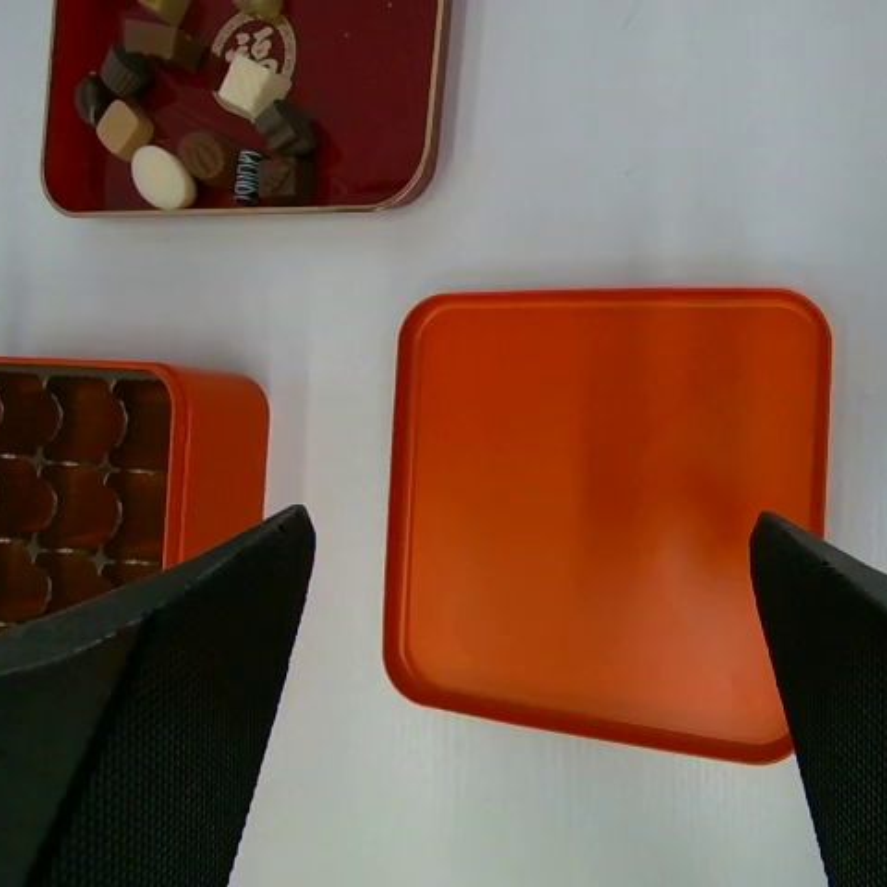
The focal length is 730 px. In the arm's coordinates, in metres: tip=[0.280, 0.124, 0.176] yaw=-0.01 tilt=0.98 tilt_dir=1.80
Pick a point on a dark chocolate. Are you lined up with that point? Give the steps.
Dark chocolate: pixel (126, 74)
Spot straight below the gripper: (667, 509)
Offset right in the picture ~ -0.276 m
Offset up in the picture ~ 0.223 m
Picture right, in the arm's axes = (cos(yaw), sin(yaw)) = (cos(-0.01), sin(-0.01)) = (1.000, -0.010)
Picture up, in the arm's axes = (-sin(yaw), cos(yaw)) = (0.010, 1.000)
Move = offset right * picture right + offset up * picture up = -0.276 * (1.000, -0.010) + 0.223 * (0.010, 1.000) = (-0.274, 0.226) m
New position = tip + move = (0.280, 0.124) + (-0.274, 0.226) = (0.006, 0.350) m
Distance to move = sqrt((-0.274)**2 + 0.226**2) = 0.355 m
Lined up (within 0.02 m)? 0.355 >= 0.02, so no
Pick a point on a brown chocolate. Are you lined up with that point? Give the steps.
Brown chocolate: pixel (287, 128)
Spot straight below the gripper: (667, 509)
Offset right in the picture ~ -0.172 m
Offset up in the picture ~ 0.176 m
Picture right, in the arm's axes = (cos(yaw), sin(yaw)) = (cos(-0.01), sin(-0.01)) = (1.000, -0.010)
Picture up, in the arm's axes = (-sin(yaw), cos(yaw)) = (0.010, 1.000)
Move = offset right * picture right + offset up * picture up = -0.172 * (1.000, -0.010) + 0.176 * (0.010, 1.000) = (-0.170, 0.178) m
New position = tip + move = (0.280, 0.124) + (-0.170, 0.178) = (0.110, 0.302) m
Distance to move = sqrt((-0.170)**2 + 0.178**2) = 0.246 m
Lined up (within 0.02 m)? 0.246 >= 0.02, so no
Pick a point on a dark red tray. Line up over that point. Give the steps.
Dark red tray: pixel (368, 69)
Spot straight below the gripper: (667, 509)
Offset right in the picture ~ -0.139 m
Offset up in the picture ~ 0.209 m
Picture right, in the arm's axes = (cos(yaw), sin(yaw)) = (cos(-0.01), sin(-0.01)) = (1.000, -0.010)
Picture up, in the arm's axes = (-sin(yaw), cos(yaw)) = (0.010, 1.000)
Move = offset right * picture right + offset up * picture up = -0.139 * (1.000, -0.010) + 0.209 * (0.010, 1.000) = (-0.137, 0.210) m
New position = tip + move = (0.280, 0.124) + (-0.137, 0.210) = (0.143, 0.334) m
Distance to move = sqrt((-0.137)**2 + 0.210**2) = 0.251 m
Lined up before moving (within 0.02 m)? 0.251 >= 0.02, so no
